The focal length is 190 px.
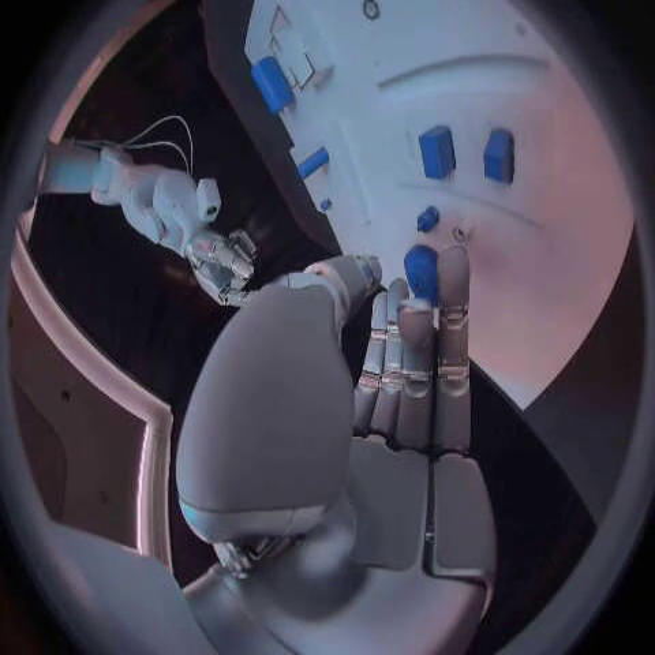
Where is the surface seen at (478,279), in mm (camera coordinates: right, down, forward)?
(125, -32, 121)

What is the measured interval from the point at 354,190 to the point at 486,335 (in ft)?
0.655

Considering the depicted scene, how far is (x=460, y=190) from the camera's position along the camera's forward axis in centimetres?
8.7

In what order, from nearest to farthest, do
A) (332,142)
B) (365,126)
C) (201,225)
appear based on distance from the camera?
1. (365,126)
2. (332,142)
3. (201,225)

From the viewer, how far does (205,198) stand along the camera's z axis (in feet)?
0.733

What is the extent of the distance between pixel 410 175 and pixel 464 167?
0.053 meters

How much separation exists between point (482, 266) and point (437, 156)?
8.0cm

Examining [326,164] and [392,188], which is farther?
[326,164]

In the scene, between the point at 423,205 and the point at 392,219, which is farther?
the point at 392,219

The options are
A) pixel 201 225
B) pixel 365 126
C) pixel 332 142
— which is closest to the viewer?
pixel 365 126

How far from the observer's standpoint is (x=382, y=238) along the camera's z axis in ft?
0.729

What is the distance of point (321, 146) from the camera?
0.193 meters

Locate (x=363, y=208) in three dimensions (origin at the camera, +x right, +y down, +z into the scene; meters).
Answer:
(0.045, -0.120, 0.210)

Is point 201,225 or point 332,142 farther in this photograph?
point 201,225

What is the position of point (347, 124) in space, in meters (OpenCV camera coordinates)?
(0.019, -0.157, 0.136)

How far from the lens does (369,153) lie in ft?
0.465

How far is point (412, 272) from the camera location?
17.9cm

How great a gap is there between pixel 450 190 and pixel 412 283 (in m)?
0.096

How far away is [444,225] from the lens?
0.406ft

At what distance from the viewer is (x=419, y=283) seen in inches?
6.89

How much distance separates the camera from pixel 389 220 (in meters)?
0.186

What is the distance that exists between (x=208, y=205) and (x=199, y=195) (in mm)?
26

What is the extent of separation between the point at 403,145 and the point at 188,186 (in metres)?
0.311
